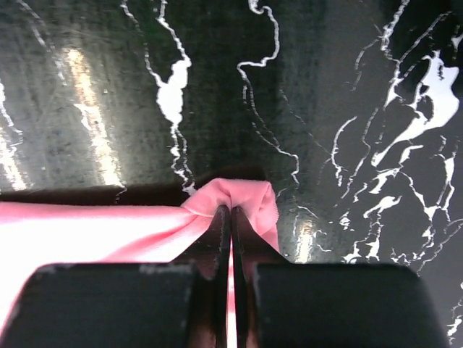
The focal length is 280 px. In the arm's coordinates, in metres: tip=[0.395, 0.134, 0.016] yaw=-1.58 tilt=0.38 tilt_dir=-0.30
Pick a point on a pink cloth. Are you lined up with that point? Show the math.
Pink cloth: pixel (40, 235)
Going straight down, the gripper lands at: (229, 205)
Error right in the image: about -0.096 m
Error up in the image: about -0.003 m
Image right, in the arm's axes = (cos(yaw), sin(yaw)) = (cos(-1.58), sin(-1.58)) = (-0.009, -1.000)
Image up, in the arm's axes = (-sin(yaw), cos(yaw)) = (1.000, -0.009)
Move = error right * image right + error up * image up = -0.096 * (-0.009, -1.000) + (-0.003) * (1.000, -0.009) = (-0.002, 0.096) m
Target = tip + move = (0.395, 0.134) + (-0.002, 0.096) = (0.393, 0.230) m
Length of the move = sqrt((-0.002)^2 + 0.096^2) = 0.096 m
Lined up (within 0.02 m)? 0.096 >= 0.02, so no
